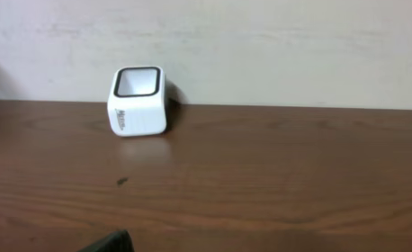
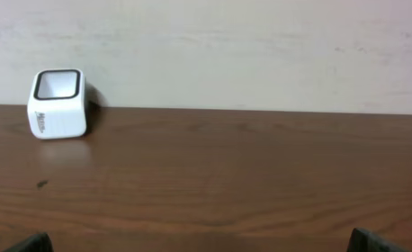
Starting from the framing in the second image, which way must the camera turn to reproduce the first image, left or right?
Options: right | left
left
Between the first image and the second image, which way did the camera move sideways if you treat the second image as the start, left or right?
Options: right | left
left
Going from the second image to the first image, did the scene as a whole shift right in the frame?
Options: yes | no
yes
